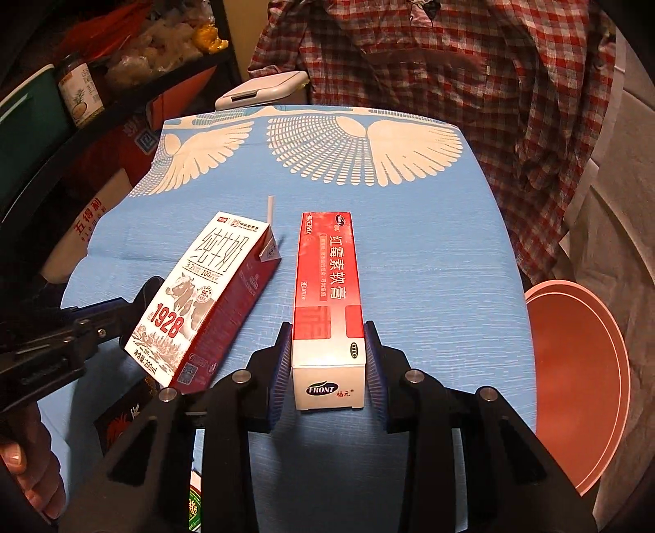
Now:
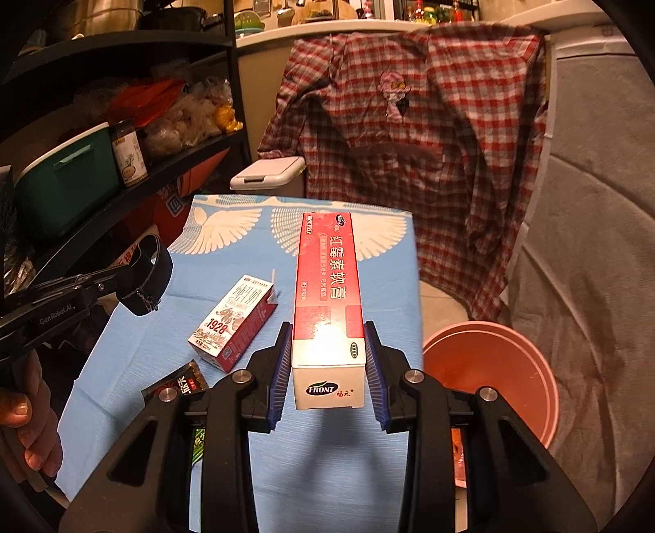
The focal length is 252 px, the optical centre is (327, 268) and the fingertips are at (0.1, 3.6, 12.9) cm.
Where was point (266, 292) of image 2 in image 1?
[257, 241]
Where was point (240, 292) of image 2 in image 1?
[210, 246]
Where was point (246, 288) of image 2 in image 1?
[220, 235]
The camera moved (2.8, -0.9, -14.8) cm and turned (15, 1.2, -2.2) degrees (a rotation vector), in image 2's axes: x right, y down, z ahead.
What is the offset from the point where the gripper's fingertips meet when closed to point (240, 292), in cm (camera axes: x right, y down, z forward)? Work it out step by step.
In image 1: (210, 246)
Lens distortion: small
Without the rotation = (210, 246) rotated by (-15, -1.2, 2.2) degrees = (202, 308)
Parallax in x = 202 - 240 = -38 px
Pixels from centre = 202 - 327 = -125 px
Depth = (focal length * move right - pixels from centre * move ahead) / parallax = (252 * 2.8 - (-125) * (-14.8)) / (-38) = (705.6 - 1850) / (-38) = -1144.4 / (-38) = 30.1 cm
Right of the camera: about -10.8 cm
Down from the camera: about 3.0 cm
From the fingertips = (right, down, depth) - fingertips = (-10.8, 3.0, 30.1) - (0.1, 3.6, 12.9) = (-10.9, -0.6, 17.2) cm
Between the fingers? no
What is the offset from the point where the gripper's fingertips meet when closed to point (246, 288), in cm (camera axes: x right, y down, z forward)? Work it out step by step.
In image 1: (220, 235)
Lens distortion: small
Without the rotation = (220, 235) rotated by (-15, -1.2, 2.2) degrees = (214, 297)
Parallax in x = 214 - 246 = -32 px
Pixels from centre = 214 - 327 = -113 px
Depth = (focal length * move right - pixels from centre * move ahead) / parallax = (252 * 2.8 - (-113) * (-14.8)) / (-32) = (705.6 - 1672.4) / (-32) = -966.8 / (-32) = 30.2 cm
Right of the camera: about -10.1 cm
Down from the camera: about 2.4 cm
From the fingertips = (right, down, depth) - fingertips = (-10.1, 2.4, 30.2) - (0.1, 3.6, 12.9) = (-10.2, -1.2, 17.3) cm
Between the fingers? no
